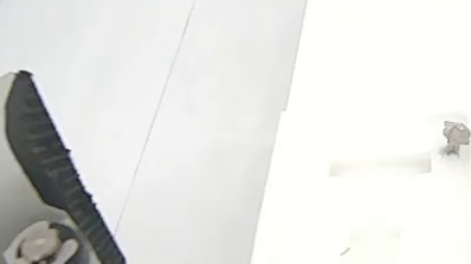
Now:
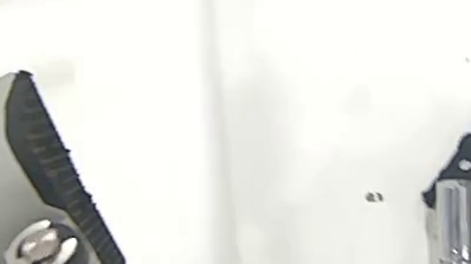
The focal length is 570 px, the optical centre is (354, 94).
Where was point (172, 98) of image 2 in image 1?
out of view
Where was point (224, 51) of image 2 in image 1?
out of view
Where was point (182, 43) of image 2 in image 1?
out of view
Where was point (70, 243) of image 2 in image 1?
on the gripper
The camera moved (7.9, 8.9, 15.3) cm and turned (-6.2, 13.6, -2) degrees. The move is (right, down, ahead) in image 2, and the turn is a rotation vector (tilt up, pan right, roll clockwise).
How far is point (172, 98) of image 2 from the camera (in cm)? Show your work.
In image 1: out of view, so can't triangulate
Depth ≈ 30.3 cm
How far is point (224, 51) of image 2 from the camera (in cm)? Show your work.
In image 1: out of view, so can't triangulate
Depth ≈ 35.9 cm
